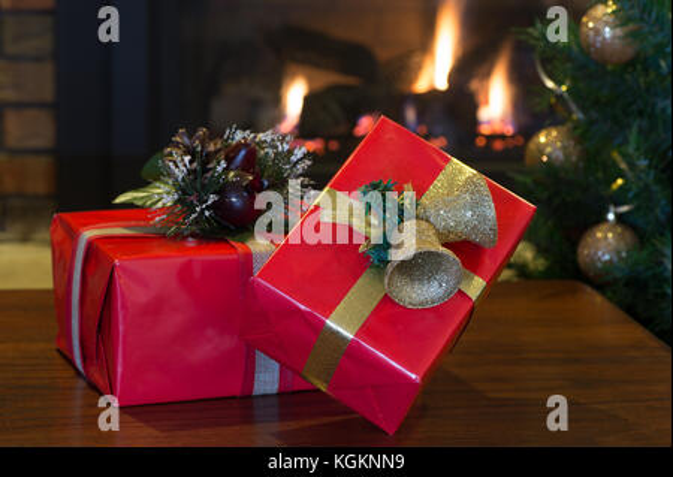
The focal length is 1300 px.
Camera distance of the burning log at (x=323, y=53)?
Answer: 2.53 m
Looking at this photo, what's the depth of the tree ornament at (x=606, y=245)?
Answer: 1.50 m
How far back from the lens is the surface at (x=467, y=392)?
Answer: 0.89 m
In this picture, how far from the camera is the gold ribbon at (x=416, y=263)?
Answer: 0.82 m
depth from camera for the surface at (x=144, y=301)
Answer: 0.86 m
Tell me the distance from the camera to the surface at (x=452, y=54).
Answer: 2.56 m
